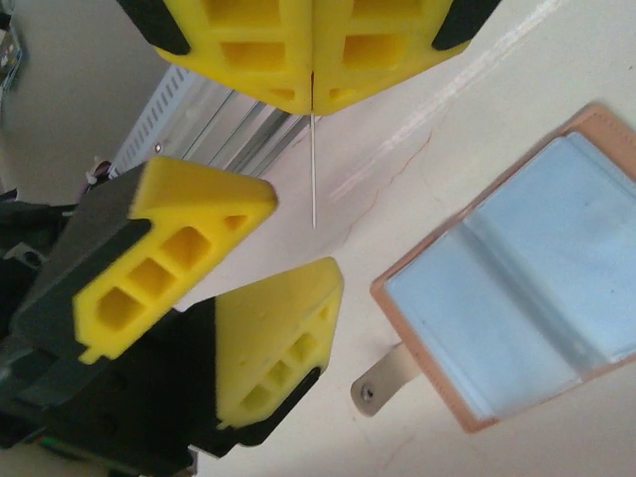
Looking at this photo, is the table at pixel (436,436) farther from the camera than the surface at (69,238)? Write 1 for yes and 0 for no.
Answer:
1
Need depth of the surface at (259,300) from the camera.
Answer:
Approx. 15.0cm
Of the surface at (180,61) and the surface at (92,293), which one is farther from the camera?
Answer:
The surface at (92,293)
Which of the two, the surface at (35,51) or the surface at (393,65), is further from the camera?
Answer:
The surface at (35,51)
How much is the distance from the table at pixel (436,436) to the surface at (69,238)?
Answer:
Approx. 23.0cm
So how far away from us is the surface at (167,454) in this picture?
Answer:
Approx. 12.7cm
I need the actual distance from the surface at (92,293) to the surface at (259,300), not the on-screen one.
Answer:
Approx. 6.6cm
